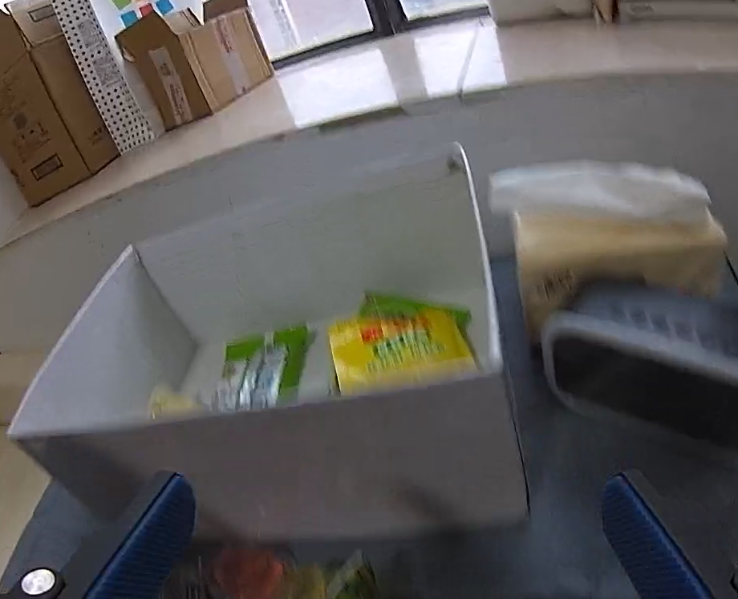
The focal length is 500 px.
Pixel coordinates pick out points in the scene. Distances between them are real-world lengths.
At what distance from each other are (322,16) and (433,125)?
66.4 cm

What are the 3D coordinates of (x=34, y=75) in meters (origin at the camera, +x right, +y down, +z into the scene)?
(-0.585, -0.400, 0.652)

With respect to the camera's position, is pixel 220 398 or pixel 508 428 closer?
pixel 508 428

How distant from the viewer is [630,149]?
1.264 feet

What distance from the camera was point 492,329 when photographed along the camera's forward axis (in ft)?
0.571

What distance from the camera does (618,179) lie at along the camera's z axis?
24.7 cm

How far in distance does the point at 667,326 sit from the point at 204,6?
1.017 metres

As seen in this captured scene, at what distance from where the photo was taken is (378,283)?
0.386 meters

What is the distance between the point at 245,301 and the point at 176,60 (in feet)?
1.784

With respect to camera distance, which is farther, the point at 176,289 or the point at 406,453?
the point at 176,289

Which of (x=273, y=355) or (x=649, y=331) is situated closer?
(x=649, y=331)

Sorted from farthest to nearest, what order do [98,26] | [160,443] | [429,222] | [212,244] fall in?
1. [98,26]
2. [212,244]
3. [429,222]
4. [160,443]

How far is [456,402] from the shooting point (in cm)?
17.1

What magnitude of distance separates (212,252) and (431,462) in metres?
0.264

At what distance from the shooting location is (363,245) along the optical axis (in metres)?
0.367

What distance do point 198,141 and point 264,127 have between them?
135 millimetres

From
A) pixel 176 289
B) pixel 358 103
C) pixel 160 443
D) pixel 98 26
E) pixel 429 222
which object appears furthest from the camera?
pixel 98 26

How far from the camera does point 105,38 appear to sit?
0.688 m

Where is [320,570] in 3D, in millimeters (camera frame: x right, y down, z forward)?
(-25, 131, 214)

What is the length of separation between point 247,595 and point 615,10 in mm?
750

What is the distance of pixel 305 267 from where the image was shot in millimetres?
384

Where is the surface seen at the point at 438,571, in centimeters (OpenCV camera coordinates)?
(3.4, 13.6, 21.9)

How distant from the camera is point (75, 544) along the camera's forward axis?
0.982 ft
